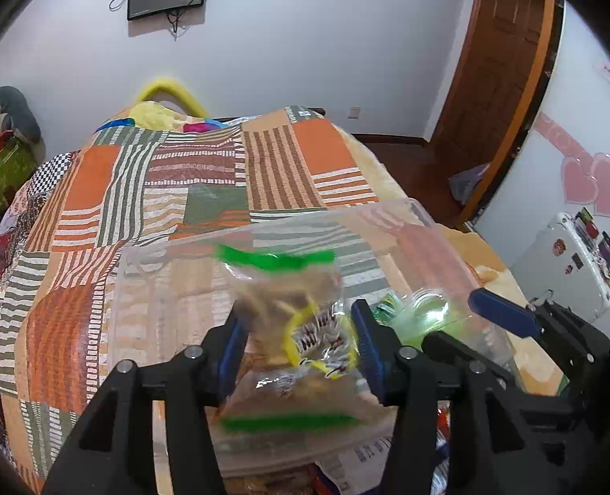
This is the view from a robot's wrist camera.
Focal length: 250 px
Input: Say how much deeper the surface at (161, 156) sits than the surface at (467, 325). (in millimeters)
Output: About 212 millimeters
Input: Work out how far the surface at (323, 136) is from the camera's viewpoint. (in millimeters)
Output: About 504 millimeters
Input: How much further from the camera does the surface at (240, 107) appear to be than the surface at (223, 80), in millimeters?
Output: About 175 millimeters
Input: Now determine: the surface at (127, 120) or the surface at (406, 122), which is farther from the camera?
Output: The surface at (406, 122)
